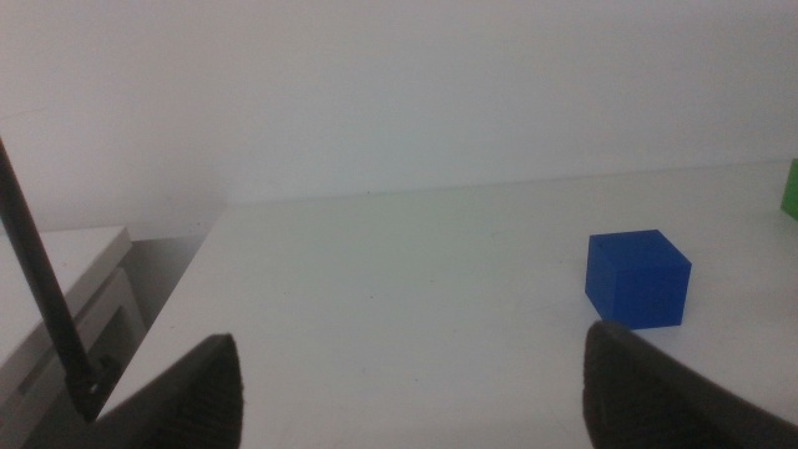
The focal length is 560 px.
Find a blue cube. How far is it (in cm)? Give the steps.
Pixel: (636, 277)
Edges: (586, 275), (689, 283)
Size in pixels = sqrt((689 - 586)^2 + (283 - 275)^2) = 103 px
Real size ≈ 7.0 cm
Depth = focal length * real size / size in pixels = 560 * 7.0 / 103 = 38.1 cm
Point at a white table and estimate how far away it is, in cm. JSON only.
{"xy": [375, 326], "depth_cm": 43.0}
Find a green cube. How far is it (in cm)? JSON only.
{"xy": [792, 191], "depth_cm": 52.7}
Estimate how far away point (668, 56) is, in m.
0.593
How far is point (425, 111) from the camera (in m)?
0.619
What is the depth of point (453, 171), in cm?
65.1
